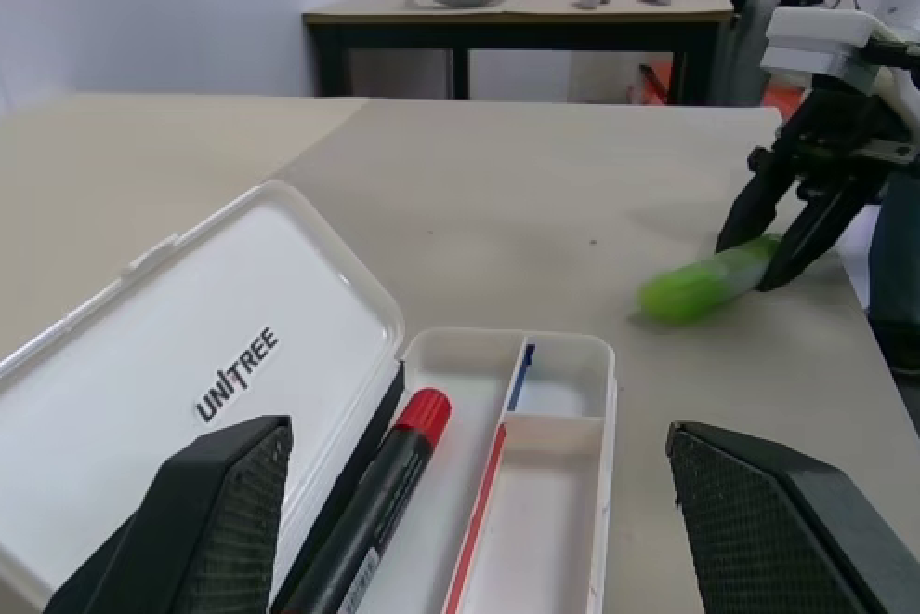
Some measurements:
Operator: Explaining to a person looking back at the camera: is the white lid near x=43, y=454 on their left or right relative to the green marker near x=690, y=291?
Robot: right
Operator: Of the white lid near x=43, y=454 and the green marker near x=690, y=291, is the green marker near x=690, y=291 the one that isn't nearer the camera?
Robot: yes
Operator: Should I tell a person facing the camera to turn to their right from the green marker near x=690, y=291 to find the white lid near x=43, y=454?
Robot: yes
